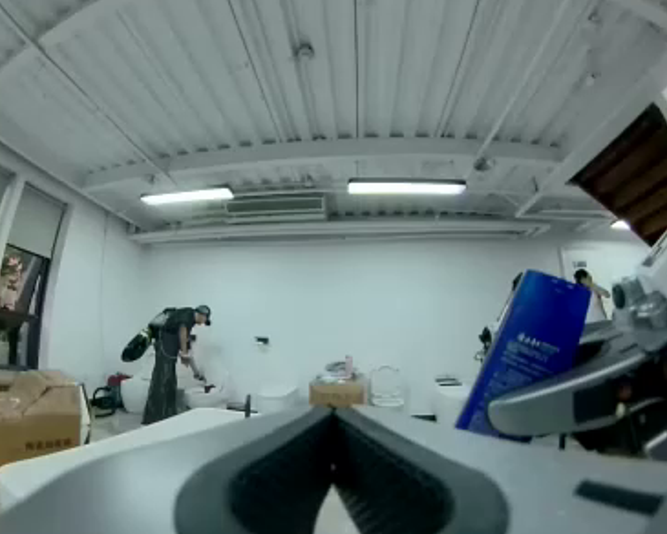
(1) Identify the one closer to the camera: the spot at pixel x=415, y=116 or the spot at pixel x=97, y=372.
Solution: spot at pixel x=415, y=116
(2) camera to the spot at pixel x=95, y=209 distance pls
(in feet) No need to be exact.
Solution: 10
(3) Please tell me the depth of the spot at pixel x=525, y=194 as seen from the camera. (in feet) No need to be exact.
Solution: 9
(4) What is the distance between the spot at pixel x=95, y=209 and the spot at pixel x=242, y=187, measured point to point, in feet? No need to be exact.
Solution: 7
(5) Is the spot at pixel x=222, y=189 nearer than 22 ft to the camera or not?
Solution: yes
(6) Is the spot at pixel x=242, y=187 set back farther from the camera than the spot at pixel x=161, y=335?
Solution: yes
